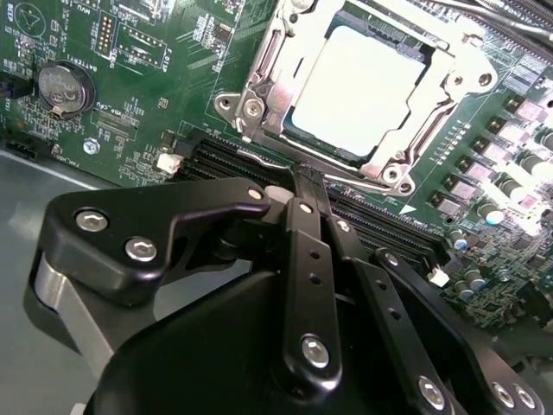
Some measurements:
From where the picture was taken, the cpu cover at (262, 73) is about 13.7 centimeters away.
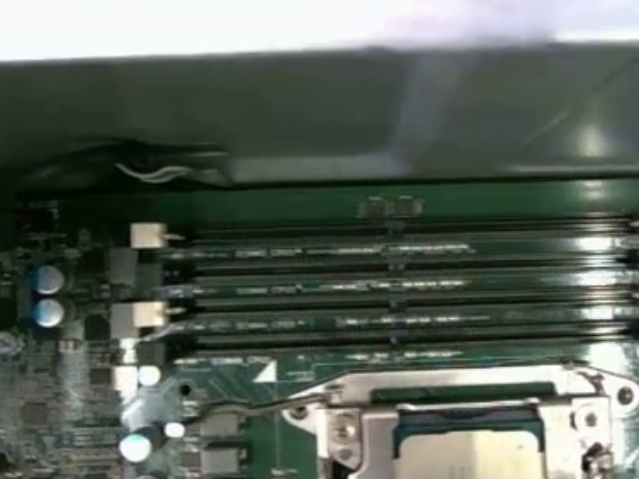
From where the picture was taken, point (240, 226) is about 19.3 centimeters away.
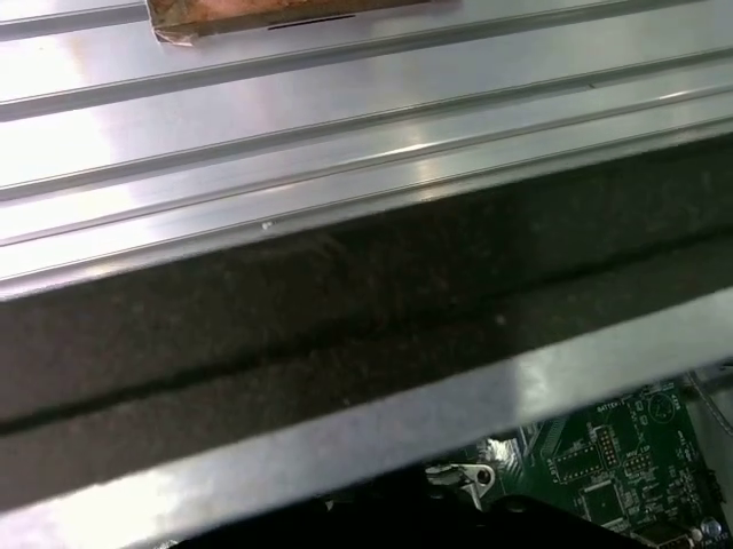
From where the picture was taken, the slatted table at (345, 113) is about 22.2 centimeters away.
